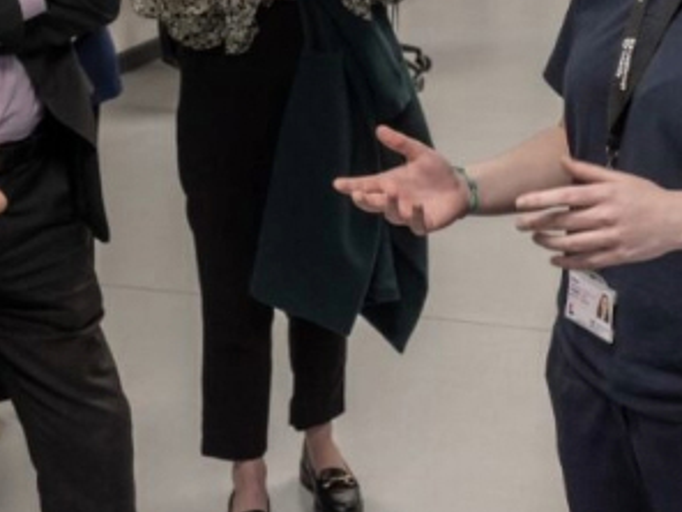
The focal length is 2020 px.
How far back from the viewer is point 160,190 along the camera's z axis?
6629mm

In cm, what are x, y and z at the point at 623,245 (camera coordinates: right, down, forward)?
(26, -1, 186)

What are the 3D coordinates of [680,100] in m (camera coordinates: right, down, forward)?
(0.35, -0.16, 2.07)

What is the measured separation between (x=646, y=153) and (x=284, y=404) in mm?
2576

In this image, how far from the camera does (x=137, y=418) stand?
447cm

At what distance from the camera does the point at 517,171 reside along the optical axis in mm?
2309

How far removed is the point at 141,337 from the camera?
16.7 feet

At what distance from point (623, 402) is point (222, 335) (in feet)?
5.41

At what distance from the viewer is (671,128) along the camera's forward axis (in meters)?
2.08

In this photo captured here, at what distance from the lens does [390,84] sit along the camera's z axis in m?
3.60

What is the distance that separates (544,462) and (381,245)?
0.78 meters

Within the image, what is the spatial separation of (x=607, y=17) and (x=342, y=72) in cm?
133

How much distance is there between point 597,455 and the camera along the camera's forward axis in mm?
2192

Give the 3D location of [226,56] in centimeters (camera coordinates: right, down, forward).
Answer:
(-20, -35, 352)

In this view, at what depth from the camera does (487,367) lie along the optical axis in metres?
4.89

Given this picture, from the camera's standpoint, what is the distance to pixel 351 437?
173 inches
